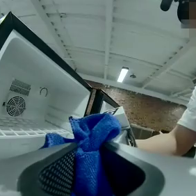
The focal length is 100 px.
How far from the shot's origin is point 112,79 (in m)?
4.621

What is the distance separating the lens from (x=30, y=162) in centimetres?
6.3

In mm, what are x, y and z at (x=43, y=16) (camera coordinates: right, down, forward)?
(-1199, -1843, 1767)

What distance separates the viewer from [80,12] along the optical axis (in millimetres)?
1694

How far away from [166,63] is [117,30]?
166.5 cm

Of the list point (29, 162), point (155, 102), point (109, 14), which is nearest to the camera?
point (29, 162)

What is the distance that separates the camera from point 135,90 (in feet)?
13.907

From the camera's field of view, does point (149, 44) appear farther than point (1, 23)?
Yes

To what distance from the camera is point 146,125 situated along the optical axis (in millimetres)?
3971

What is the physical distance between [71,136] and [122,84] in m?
4.196

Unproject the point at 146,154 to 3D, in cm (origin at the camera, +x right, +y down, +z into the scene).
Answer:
(3.9, 4.5, 7.6)

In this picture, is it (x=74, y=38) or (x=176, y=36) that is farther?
(x=74, y=38)

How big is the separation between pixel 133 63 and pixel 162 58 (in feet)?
2.821

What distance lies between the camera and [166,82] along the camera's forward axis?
3465 millimetres

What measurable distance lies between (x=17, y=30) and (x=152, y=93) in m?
4.751

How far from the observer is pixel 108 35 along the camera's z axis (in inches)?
81.86

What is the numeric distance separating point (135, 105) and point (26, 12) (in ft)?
15.402

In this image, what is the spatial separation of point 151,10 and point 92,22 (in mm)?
1178

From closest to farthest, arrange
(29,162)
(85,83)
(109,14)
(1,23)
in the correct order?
(29,162) → (1,23) → (85,83) → (109,14)

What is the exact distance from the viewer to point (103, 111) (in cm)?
49.7

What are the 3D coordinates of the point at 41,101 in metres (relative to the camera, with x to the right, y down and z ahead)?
(-0.269, 0.018, 0.464)

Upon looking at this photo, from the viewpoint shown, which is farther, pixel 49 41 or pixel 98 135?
pixel 49 41

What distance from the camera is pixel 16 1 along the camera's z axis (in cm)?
137.4
